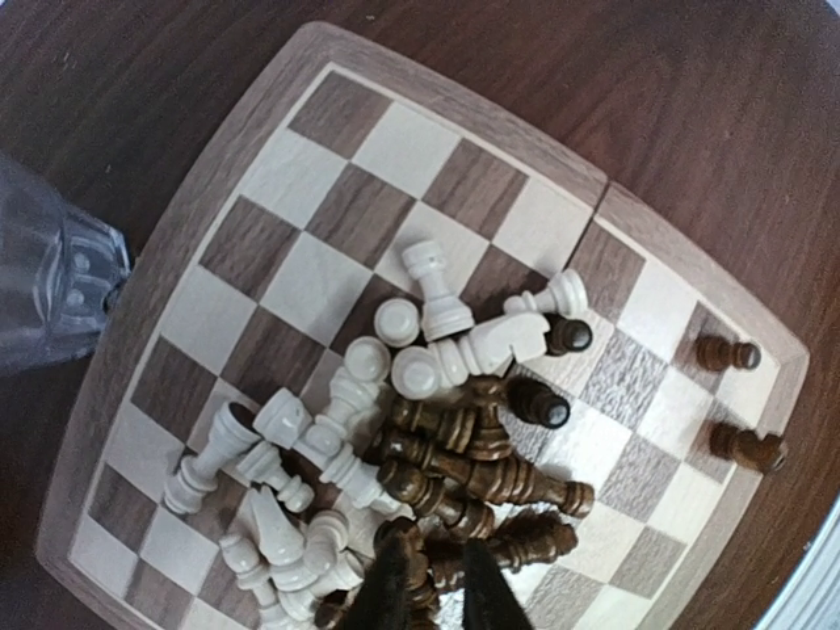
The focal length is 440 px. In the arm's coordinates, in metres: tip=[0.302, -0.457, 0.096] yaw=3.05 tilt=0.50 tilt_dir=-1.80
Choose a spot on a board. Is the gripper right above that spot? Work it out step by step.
Board: pixel (355, 156)
Where the gripper would land: (427, 505)
Offset right in the image ≈ -0.027 m
Offset up in the image ≈ 0.120 m
Image right, in the arm's axes = (cos(yaw), sin(yaw)) = (cos(3.05), sin(3.05)) = (-0.996, 0.091)
Image up, in the arm's axes = (-sin(yaw), cos(yaw)) = (-0.091, -0.996)
Move = offset right * image right + offset up * image up = -0.027 * (-0.996, 0.091) + 0.120 * (-0.091, -0.996) = (0.016, -0.122) m
New position = tip + move = (0.302, -0.457) + (0.016, -0.122) = (0.318, -0.579) m
Length of the move = sqrt(0.016^2 + (-0.122)^2) = 0.123 m
Lined up (within 0.02 m)? 0.123 >= 0.02, so no
